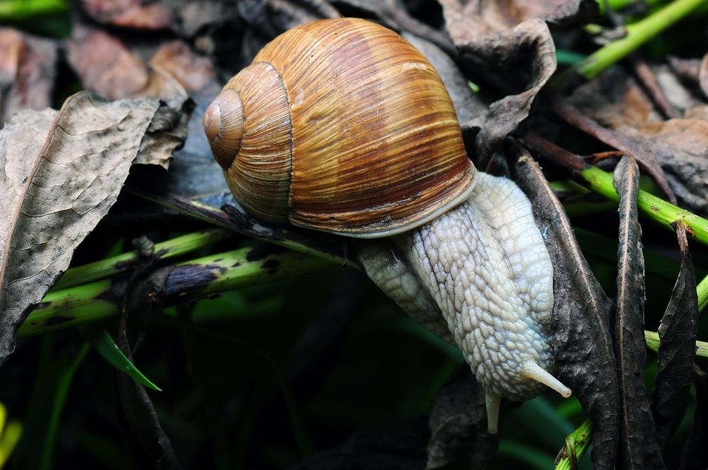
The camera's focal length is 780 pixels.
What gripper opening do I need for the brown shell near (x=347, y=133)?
4.3 centimeters
